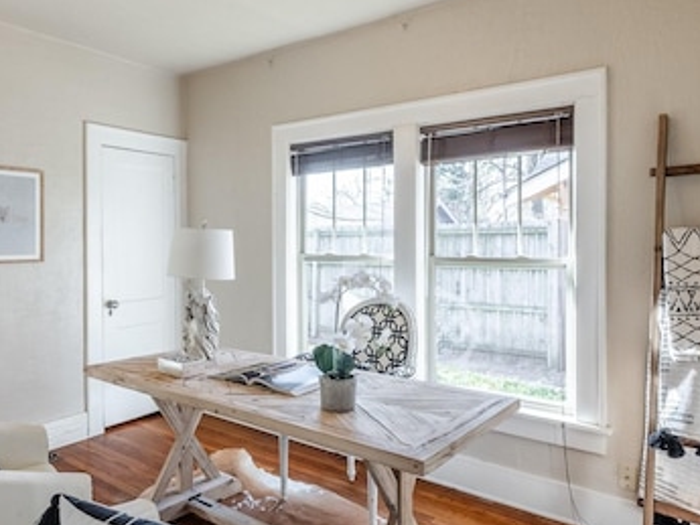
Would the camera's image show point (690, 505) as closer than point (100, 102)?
Yes

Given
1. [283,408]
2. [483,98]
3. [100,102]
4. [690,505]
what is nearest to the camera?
[283,408]

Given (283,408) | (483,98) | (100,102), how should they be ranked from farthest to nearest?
(100,102) > (483,98) > (283,408)

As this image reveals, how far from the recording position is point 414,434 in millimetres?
1951

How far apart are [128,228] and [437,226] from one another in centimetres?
219

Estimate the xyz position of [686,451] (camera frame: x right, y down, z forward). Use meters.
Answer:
(1.35, 0.77, 2.62)

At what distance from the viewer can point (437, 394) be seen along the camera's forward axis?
241 centimetres

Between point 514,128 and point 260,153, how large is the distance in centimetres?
174

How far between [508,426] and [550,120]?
5.11 ft

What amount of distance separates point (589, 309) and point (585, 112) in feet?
3.05

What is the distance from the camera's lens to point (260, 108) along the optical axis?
4064mm

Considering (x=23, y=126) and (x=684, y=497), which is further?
(x=23, y=126)

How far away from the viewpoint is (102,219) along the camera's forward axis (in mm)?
3880

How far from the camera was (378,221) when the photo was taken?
3.69 m

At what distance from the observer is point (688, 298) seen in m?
2.60

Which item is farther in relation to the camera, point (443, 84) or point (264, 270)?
point (264, 270)

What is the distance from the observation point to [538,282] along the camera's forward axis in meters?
3.16

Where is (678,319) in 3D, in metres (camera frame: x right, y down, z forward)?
(1.31, 0.23, 2.59)

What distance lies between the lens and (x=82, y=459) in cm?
347

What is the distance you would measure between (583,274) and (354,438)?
160 centimetres

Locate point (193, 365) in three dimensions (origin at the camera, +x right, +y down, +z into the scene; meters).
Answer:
(-0.74, 0.49, 2.69)

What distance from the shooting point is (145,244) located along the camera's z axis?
4.22 m

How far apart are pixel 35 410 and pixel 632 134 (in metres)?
3.63
